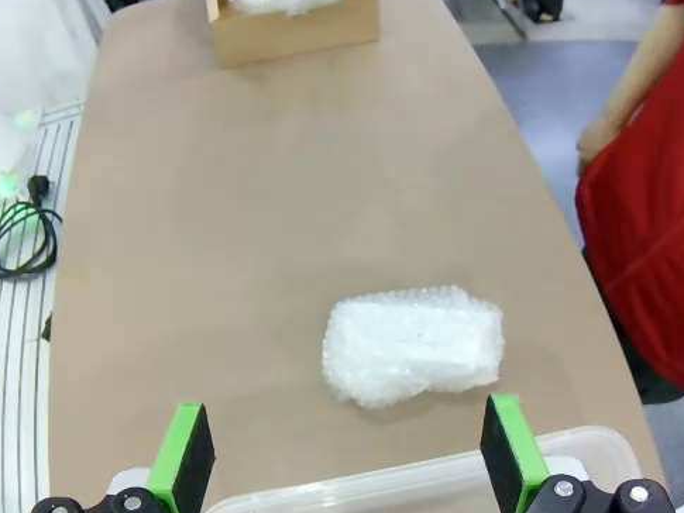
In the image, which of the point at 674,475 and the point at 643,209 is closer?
the point at 643,209

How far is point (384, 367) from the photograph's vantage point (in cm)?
39.5

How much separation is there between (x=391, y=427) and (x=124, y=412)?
0.26 metres

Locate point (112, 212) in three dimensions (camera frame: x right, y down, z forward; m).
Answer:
(-0.285, -0.056, 0.594)

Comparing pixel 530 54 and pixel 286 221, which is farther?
pixel 530 54

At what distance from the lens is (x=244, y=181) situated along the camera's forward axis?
0.60 meters

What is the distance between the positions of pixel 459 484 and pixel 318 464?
126 mm

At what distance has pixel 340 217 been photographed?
0.57 metres

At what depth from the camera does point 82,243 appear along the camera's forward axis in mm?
573

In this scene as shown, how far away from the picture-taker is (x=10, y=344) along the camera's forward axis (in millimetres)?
649

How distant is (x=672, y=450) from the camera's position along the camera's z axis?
1.20m

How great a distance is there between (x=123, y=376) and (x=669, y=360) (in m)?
0.68

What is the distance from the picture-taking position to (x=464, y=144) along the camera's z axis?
61.5 cm

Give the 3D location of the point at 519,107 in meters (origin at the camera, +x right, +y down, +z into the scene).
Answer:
(0.713, -0.599, 1.929)

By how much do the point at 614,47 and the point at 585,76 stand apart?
0.37 meters

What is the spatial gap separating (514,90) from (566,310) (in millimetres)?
1734

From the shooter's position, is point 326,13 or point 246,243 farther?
point 326,13

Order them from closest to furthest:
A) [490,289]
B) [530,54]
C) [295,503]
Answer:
1. [295,503]
2. [490,289]
3. [530,54]

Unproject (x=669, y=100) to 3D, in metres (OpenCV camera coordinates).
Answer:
(0.387, -0.186, 0.504)

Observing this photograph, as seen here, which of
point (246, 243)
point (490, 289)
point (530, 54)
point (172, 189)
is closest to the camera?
point (490, 289)

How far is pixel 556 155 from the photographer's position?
180.2 centimetres

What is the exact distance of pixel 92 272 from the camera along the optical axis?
1.804ft

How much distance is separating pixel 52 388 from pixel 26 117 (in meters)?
0.69
